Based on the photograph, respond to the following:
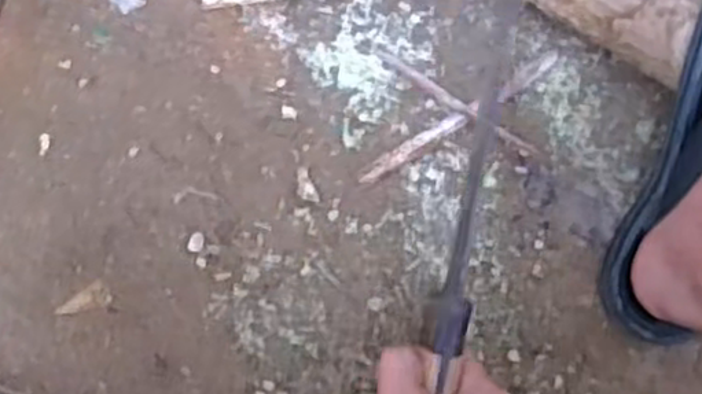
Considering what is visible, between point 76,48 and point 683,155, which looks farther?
point 76,48

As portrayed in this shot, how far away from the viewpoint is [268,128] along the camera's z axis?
0.70 meters

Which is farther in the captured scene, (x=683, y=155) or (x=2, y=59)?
(x=2, y=59)

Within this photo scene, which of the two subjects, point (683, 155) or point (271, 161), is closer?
point (683, 155)

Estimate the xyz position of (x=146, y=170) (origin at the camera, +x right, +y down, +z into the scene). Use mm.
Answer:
(-144, -20, 704)

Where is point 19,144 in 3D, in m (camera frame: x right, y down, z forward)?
(-0.232, -0.038, 0.707)

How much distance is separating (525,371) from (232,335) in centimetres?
21.4

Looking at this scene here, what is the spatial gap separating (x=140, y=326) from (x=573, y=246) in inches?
12.46

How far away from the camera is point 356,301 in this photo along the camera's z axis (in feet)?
2.34

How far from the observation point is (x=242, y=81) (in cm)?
70.1

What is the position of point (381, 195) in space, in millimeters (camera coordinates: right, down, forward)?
(23, -1, 707)

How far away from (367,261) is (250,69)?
164mm

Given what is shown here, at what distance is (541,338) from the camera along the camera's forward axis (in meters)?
0.70

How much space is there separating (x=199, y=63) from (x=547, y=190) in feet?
0.89

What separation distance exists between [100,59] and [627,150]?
389 millimetres

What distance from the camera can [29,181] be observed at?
2.320 ft

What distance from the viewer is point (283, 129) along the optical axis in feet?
2.31

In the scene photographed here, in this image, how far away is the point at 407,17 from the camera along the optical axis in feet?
2.25

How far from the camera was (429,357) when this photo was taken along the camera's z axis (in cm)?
53.5

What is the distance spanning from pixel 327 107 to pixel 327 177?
5.1 centimetres

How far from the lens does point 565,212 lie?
2.309ft
